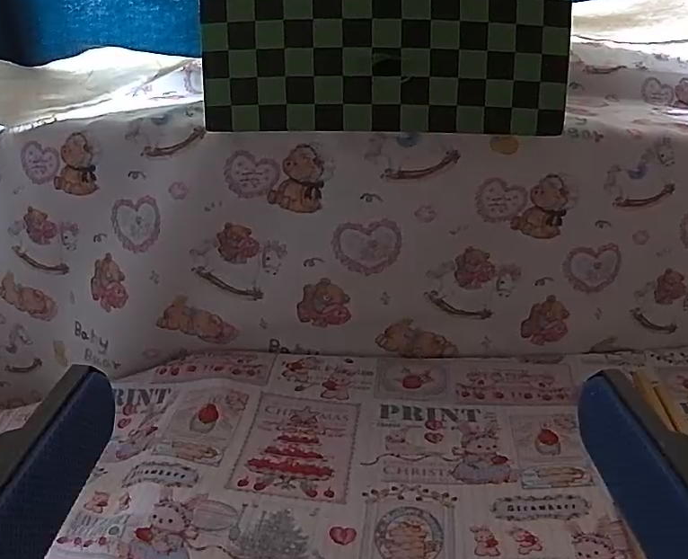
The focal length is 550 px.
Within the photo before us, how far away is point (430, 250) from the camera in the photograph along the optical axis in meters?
0.295

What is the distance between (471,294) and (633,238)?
10.2cm

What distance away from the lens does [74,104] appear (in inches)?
11.62

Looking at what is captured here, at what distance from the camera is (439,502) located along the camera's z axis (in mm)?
227

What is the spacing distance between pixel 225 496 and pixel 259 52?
0.654 feet

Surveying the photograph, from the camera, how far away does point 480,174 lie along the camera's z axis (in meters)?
0.275

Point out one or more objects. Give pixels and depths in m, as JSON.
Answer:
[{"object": "printed tablecloth", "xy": [346, 510], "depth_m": 0.222}]

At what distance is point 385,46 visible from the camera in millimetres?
229

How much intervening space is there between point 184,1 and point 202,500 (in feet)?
0.889

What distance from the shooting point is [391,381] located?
0.306m

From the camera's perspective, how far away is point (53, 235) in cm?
30.5

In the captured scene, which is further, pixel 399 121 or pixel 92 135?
pixel 92 135

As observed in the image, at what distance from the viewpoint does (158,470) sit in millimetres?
240

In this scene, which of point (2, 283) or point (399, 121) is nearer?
point (399, 121)

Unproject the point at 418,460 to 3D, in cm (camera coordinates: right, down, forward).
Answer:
(3.5, 8.7, 25.2)

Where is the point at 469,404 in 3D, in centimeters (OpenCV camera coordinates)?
(6.8, 6.9, 29.1)

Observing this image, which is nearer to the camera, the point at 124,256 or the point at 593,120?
the point at 593,120

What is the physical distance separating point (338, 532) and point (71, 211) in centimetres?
23.0
